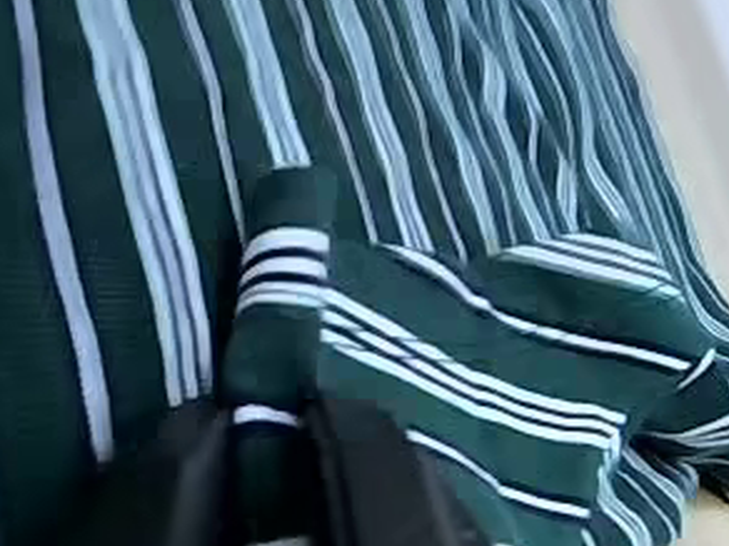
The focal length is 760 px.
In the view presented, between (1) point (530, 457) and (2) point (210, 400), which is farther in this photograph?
(1) point (530, 457)

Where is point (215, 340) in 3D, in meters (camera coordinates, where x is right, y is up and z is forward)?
(-0.021, -0.010, 0.105)

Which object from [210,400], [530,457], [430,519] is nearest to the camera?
[430,519]

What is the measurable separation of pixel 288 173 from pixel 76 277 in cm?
4.3

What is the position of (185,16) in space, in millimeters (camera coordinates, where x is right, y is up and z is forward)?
(-30, 42, 127)

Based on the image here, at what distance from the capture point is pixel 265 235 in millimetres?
114

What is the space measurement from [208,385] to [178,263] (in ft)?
0.059

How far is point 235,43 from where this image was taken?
13.5 centimetres

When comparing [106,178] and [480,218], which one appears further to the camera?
[480,218]

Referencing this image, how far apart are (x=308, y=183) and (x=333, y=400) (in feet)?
0.140

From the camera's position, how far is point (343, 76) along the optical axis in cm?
16.1

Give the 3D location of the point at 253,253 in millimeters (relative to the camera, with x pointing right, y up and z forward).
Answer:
(-17, 3, 112)

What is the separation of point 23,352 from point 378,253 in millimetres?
70

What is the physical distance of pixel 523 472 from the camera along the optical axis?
0.149 meters

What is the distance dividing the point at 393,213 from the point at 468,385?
0.125 feet

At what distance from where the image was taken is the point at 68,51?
4.09 inches

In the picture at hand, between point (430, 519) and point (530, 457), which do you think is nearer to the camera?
point (430, 519)

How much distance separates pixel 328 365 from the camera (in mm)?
119

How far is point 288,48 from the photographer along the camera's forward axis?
0.148 metres

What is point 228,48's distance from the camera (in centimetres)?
13.3

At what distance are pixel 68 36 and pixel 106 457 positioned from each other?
0.059 m

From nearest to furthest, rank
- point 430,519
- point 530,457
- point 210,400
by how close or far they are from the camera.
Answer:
point 430,519 → point 210,400 → point 530,457

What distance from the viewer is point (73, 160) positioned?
98mm
